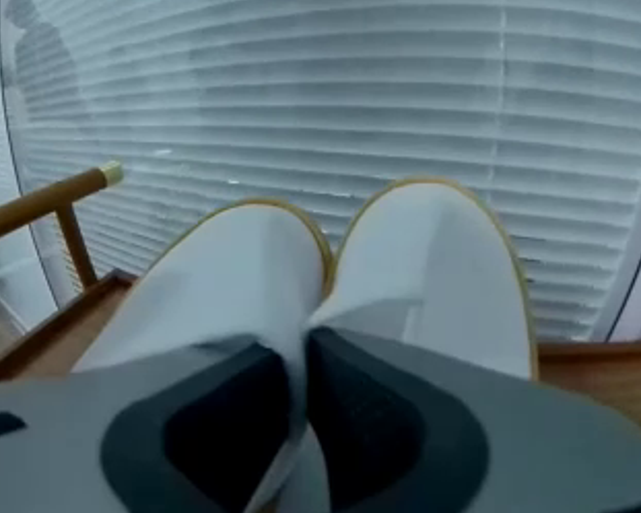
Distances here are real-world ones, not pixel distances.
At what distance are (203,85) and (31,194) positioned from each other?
21.6 cm

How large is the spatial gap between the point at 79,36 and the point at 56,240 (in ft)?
1.765

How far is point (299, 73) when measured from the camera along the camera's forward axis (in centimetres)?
25.6

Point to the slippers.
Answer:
(235, 275)

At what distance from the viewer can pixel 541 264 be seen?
27.6 cm

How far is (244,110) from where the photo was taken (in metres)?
0.295

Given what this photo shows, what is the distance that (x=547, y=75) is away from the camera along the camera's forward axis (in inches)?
7.61

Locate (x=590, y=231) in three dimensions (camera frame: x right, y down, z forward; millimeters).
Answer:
(254, -9, 244)

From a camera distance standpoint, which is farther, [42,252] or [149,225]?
[42,252]

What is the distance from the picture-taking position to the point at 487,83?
0.213m

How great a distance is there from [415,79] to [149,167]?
362mm

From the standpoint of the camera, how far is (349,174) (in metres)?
0.294

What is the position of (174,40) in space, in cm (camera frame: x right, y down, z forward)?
(-17.1, -24.1, 27.5)

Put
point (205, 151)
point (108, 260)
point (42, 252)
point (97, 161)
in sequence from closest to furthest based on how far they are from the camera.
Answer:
point (205, 151) < point (97, 161) < point (108, 260) < point (42, 252)

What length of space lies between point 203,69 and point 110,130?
8.41 inches

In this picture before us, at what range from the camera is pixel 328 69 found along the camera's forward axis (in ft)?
0.809

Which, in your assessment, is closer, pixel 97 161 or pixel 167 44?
pixel 167 44

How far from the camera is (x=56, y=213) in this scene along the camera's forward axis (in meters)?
0.269
